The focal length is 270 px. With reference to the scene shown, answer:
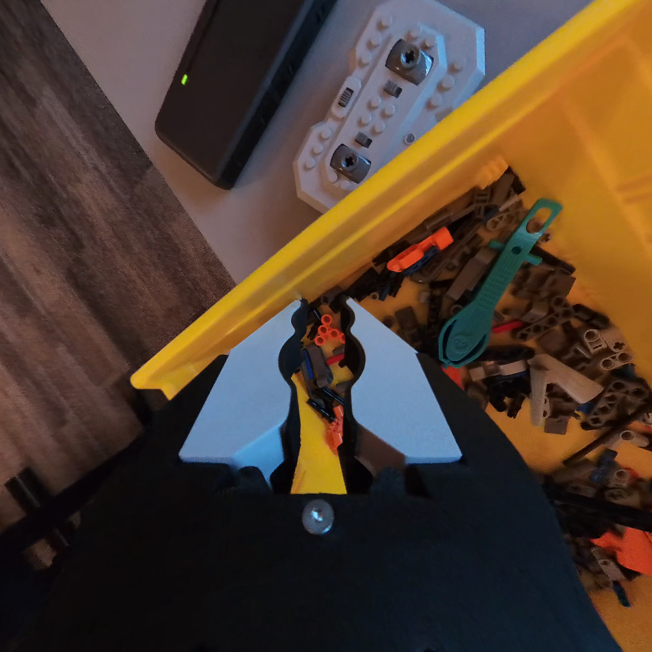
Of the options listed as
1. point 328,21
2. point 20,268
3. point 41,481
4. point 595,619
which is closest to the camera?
point 595,619

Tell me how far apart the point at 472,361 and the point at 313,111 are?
188 mm

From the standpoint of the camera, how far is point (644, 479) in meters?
0.167

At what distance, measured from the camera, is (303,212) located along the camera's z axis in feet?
0.610

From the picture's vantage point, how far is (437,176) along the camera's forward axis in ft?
0.329

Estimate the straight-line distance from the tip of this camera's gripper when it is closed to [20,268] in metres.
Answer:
1.775

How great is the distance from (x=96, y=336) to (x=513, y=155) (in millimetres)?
1549

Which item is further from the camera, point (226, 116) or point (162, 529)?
point (226, 116)

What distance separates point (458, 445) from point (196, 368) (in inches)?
4.96

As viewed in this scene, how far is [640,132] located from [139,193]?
1.290 meters

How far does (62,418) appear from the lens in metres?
1.381

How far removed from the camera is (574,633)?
40 mm

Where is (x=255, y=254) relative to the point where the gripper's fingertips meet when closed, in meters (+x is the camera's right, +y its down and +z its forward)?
(-0.051, -0.038, 0.048)

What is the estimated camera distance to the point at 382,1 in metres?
0.152

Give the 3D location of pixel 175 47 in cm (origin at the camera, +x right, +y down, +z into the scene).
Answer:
(-10.2, -18.9, 18.5)

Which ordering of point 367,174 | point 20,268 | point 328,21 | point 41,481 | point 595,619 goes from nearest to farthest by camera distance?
point 595,619, point 367,174, point 328,21, point 20,268, point 41,481

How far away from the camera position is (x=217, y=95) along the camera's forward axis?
0.539 feet

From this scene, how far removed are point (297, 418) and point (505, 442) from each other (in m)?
0.053

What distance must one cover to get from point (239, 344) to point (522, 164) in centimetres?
16.5

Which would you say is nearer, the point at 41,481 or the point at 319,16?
the point at 319,16

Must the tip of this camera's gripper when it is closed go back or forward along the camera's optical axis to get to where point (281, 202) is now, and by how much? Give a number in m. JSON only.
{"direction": "forward", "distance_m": 0.035}

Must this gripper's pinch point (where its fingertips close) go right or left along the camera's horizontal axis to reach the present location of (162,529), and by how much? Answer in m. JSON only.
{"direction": "left", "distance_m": 0.028}

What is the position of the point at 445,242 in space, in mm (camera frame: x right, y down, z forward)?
(68, -48, 157)

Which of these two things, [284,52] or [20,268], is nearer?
[284,52]

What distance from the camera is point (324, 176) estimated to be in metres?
0.146

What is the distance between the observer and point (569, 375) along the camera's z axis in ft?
0.519

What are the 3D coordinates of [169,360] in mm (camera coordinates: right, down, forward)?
(-65, 14, 114)
